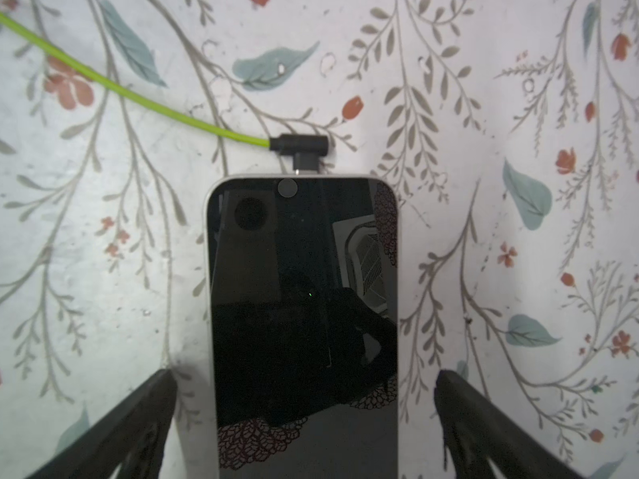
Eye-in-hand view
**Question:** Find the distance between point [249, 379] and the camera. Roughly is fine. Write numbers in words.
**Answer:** ten centimetres

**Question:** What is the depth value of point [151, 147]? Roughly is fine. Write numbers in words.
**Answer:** nine centimetres

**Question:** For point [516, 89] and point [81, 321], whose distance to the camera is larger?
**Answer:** point [516, 89]

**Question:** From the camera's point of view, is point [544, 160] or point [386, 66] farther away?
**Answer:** point [544, 160]

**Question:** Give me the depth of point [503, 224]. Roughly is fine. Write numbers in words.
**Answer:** thirteen centimetres

